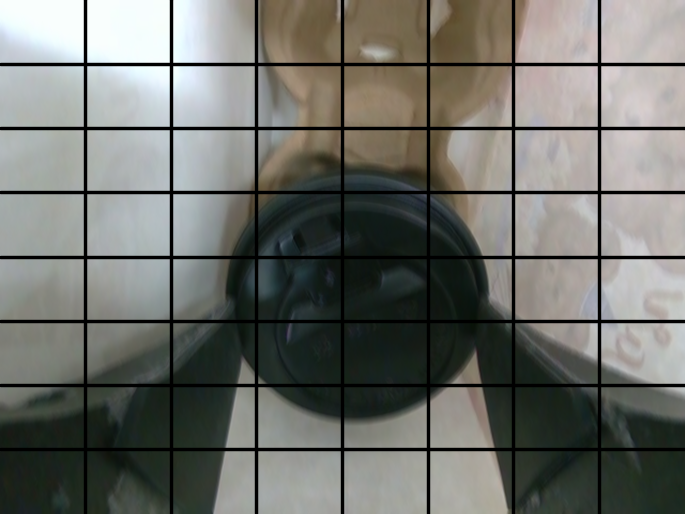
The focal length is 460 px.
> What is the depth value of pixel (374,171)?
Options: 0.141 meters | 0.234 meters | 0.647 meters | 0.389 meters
0.141 meters
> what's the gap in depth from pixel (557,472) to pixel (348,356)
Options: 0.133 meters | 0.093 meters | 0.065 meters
0.065 meters
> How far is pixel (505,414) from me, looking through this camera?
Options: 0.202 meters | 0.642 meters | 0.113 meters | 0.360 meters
0.113 meters
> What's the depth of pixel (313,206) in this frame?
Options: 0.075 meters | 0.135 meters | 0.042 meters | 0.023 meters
0.135 meters
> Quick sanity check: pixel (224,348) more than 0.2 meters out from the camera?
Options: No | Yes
No
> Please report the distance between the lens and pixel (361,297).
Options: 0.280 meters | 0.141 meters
0.141 meters
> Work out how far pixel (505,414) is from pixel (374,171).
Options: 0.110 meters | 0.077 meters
0.077 meters
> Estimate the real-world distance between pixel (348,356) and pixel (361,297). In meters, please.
0.021 meters.
